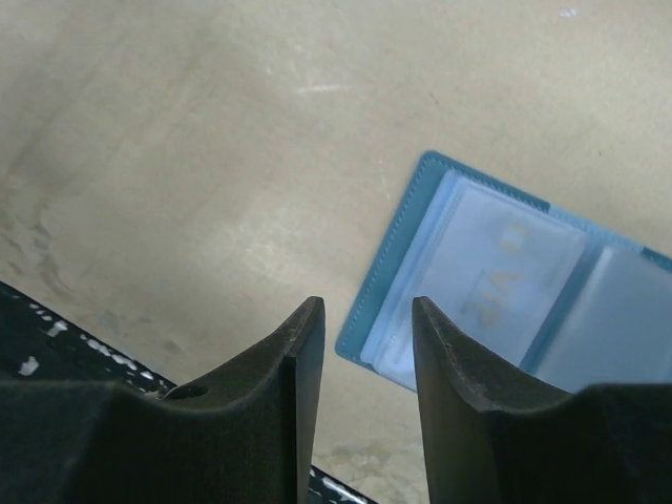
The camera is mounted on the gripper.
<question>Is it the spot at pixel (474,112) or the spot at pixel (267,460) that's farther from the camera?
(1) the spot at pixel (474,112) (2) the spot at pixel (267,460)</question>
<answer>1</answer>
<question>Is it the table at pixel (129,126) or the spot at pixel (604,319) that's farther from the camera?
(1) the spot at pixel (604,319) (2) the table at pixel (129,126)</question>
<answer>2</answer>
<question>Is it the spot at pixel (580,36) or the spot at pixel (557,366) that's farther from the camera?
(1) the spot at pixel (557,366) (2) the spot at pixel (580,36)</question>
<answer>1</answer>
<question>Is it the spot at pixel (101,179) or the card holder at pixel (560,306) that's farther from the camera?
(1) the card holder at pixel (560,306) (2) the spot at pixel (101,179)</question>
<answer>2</answer>
